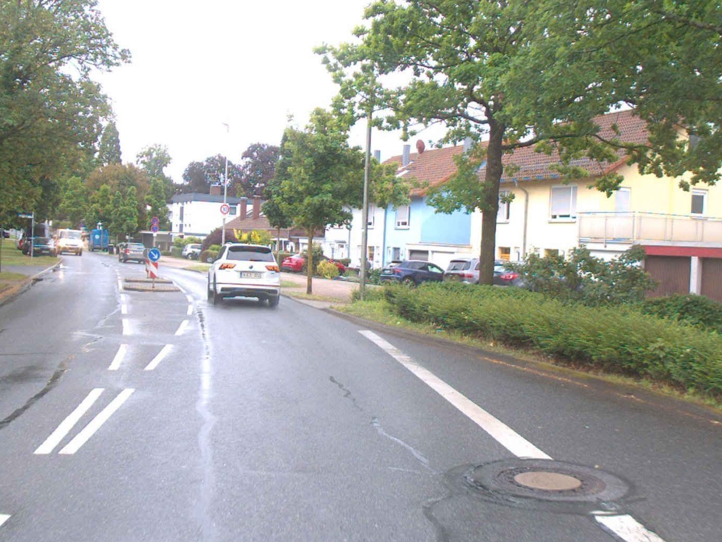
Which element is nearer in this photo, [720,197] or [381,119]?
[381,119]

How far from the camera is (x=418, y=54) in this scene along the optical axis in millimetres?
19117

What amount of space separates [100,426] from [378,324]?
398 inches

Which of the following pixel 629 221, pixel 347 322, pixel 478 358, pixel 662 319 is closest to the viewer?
pixel 662 319

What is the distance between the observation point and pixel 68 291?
27405mm

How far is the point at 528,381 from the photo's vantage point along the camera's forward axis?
10.3 metres

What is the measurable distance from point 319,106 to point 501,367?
2104 cm

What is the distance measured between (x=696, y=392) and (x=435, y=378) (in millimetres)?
2999

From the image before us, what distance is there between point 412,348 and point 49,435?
7.65 metres

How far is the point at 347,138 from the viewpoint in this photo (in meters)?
31.7

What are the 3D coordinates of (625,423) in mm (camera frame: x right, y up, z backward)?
(2449, -1337, -7939)

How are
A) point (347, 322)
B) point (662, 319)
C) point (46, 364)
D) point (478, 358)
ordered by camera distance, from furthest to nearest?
point (347, 322) → point (478, 358) → point (46, 364) → point (662, 319)

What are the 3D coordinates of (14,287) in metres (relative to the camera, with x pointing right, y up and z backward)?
(-12.04, -0.53, -29.21)

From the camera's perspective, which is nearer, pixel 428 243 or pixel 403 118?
pixel 403 118

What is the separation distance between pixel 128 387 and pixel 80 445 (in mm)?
2681

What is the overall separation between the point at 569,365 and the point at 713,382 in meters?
2.52

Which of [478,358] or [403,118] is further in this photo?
[403,118]

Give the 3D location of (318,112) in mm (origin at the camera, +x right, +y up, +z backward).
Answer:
(-1566, 5591, -31307)

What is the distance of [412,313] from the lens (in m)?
17.1

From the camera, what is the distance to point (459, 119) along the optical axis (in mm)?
23258

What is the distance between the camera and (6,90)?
85.7ft

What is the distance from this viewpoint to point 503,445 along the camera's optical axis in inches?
275

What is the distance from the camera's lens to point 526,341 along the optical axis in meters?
13.0
